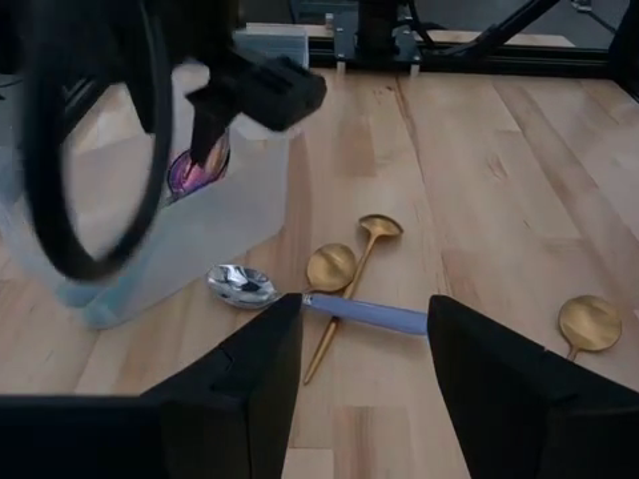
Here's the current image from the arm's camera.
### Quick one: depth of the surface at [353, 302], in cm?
30.3 cm from the camera.

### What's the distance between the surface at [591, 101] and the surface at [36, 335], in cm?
approx 68.8 cm

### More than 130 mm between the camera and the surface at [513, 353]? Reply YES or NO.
NO

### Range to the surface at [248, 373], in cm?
The surface at [248, 373] sits about 6.5 cm away.

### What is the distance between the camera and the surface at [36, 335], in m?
I'd say 0.298 m.

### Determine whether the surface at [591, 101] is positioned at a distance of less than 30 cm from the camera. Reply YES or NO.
NO

